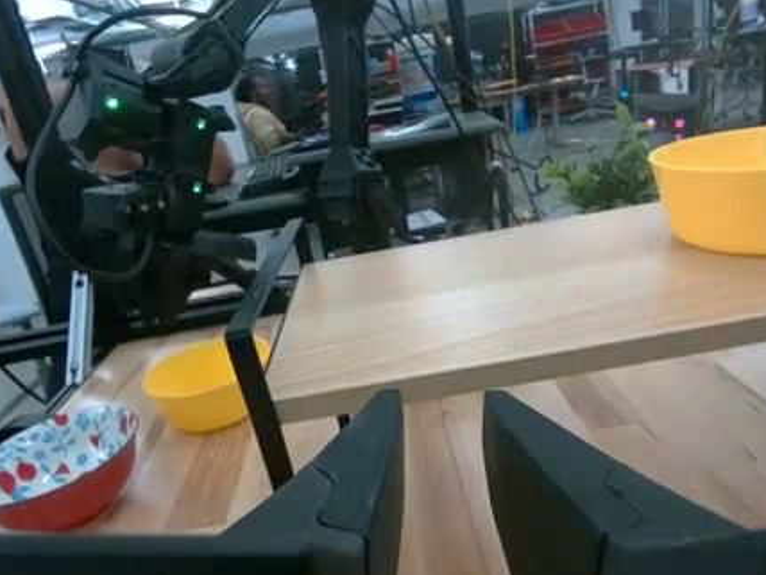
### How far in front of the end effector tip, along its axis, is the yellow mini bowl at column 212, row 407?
~34.8 centimeters

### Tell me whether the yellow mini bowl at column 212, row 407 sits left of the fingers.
yes

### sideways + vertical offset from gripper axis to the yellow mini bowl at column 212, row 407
left: 16.4 centimeters, then down: 20.3 centimeters

